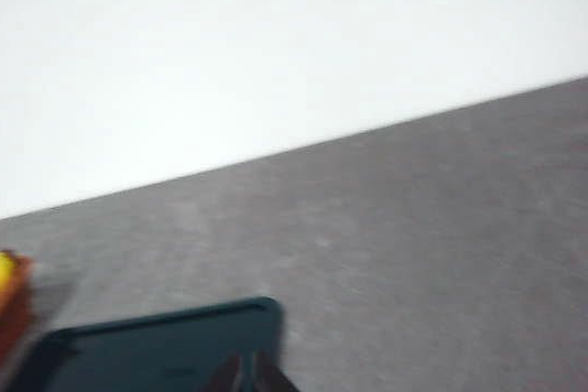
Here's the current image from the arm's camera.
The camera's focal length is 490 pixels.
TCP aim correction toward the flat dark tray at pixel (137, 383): left 9.3 cm / down 19.1 cm
